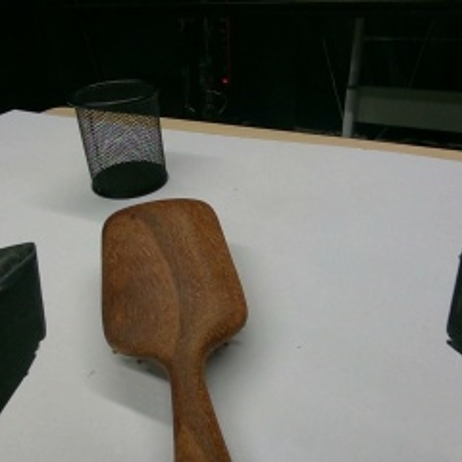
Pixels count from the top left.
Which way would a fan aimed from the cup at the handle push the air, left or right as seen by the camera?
right

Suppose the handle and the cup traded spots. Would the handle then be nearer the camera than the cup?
no

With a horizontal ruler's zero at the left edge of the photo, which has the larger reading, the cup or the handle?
the handle

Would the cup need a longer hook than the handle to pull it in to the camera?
yes

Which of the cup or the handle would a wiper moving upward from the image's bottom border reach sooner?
the handle

